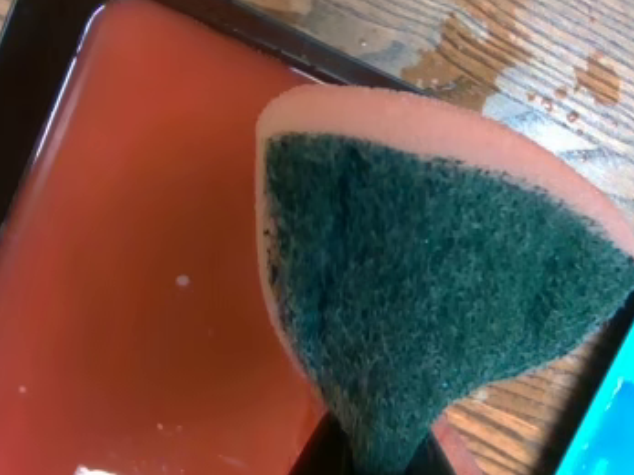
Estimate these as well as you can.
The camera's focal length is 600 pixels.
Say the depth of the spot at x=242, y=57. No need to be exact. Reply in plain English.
The distance from the camera to the spot at x=242, y=57 is 232 millimetres.
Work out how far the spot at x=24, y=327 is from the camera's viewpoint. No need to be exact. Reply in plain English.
The camera is separated from the spot at x=24, y=327 by 250 millimetres.
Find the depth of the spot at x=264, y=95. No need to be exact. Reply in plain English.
The spot at x=264, y=95 sits 234 millimetres from the camera.
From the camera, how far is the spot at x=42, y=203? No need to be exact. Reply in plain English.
In this image, the depth of the spot at x=42, y=203 is roughly 243 millimetres.
